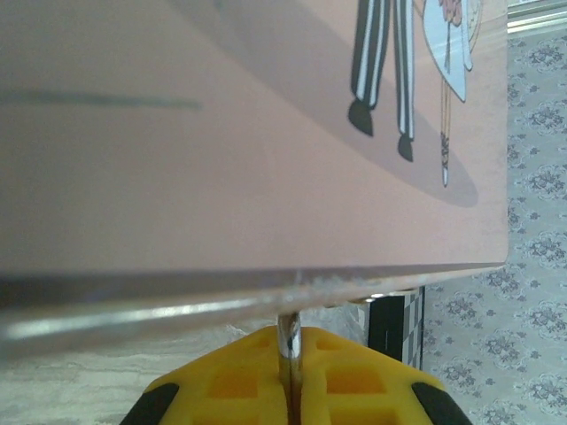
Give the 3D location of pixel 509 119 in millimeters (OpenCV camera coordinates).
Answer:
(404, -170, 626)

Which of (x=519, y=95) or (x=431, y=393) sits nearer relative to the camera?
(x=431, y=393)

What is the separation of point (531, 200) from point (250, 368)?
0.68 metres

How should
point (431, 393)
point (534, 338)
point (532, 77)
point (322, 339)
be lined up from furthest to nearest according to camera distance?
point (532, 77) > point (534, 338) > point (322, 339) > point (431, 393)

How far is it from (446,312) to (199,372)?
25.64 inches

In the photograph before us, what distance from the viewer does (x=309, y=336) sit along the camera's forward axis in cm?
8.0

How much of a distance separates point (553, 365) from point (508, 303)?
0.351 ft

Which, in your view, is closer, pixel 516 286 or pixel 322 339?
pixel 322 339

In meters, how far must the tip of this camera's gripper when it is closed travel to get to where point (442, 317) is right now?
0.62

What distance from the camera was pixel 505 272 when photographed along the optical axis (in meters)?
0.59

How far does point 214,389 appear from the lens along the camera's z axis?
6.0 centimetres

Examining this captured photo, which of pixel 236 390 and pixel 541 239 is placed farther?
pixel 541 239

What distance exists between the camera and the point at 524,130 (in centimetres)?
61.4

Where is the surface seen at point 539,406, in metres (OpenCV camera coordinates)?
(0.398, 0.307, 0.545)

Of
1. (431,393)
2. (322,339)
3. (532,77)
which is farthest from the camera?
(532,77)

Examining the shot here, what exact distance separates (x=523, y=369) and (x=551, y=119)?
0.42 m

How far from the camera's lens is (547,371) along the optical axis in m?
0.55

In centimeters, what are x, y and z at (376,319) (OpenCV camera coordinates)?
(10.7, 12.7, 41.6)

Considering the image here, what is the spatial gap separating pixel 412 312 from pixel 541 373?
0.929 feet

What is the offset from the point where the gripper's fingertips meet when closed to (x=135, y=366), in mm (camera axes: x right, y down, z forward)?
(-58, 22, 35)

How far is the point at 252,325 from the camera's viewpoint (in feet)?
0.65

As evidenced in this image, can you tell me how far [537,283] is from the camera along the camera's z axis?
0.57 metres

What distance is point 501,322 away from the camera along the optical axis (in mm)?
583

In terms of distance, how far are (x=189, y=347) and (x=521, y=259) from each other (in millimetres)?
617

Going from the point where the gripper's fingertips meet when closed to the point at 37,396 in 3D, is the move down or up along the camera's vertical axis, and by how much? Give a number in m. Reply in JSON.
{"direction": "down", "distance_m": 0.018}

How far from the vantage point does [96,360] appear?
0.11 meters

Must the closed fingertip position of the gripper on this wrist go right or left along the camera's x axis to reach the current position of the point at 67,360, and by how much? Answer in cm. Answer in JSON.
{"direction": "left", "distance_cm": 6.9}
